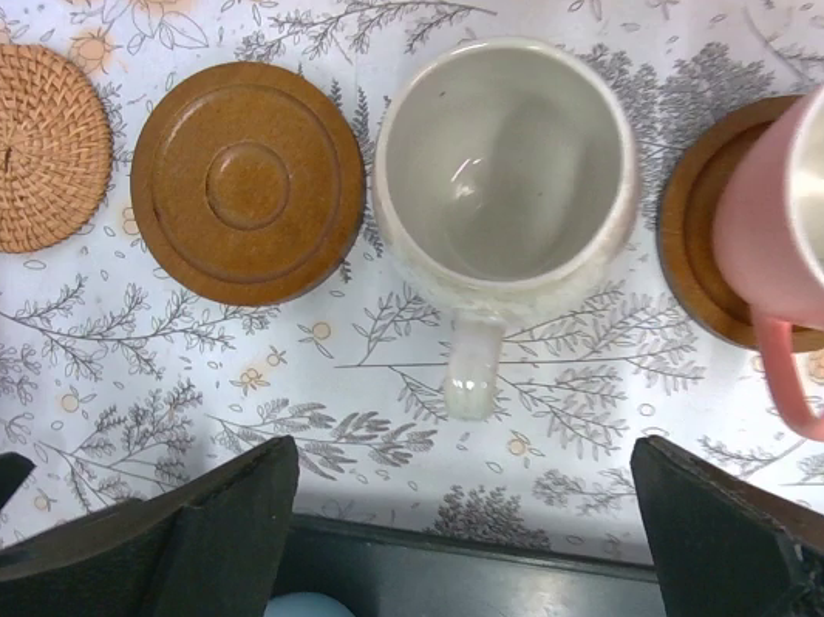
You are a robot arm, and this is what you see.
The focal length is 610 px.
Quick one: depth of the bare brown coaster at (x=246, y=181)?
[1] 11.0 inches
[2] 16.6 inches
1
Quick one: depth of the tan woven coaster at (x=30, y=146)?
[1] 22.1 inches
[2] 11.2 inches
2
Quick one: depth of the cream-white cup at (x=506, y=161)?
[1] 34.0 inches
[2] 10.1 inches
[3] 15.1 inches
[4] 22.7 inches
2
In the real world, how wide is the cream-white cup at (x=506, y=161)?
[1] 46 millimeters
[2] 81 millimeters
2
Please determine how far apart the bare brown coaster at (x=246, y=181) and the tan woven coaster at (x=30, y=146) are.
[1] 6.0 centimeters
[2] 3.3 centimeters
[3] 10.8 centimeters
3
